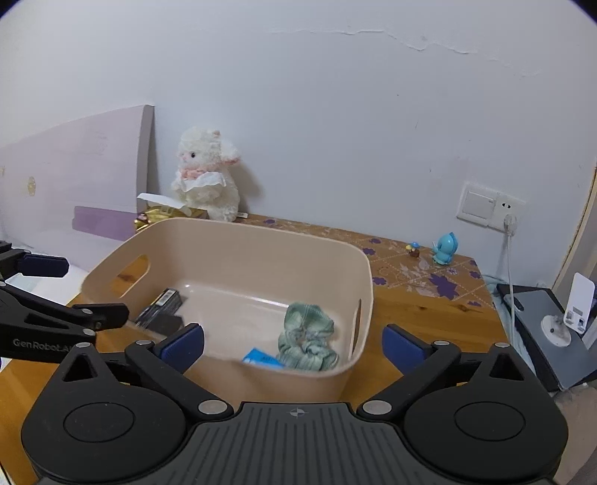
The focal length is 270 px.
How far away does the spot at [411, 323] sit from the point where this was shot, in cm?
39.3cm.
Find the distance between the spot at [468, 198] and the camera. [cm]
52.4cm.
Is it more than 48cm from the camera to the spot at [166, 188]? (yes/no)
Yes.
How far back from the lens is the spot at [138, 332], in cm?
18.5cm.
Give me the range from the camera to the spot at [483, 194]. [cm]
50.8cm.
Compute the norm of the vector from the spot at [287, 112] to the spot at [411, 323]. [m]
0.482m.
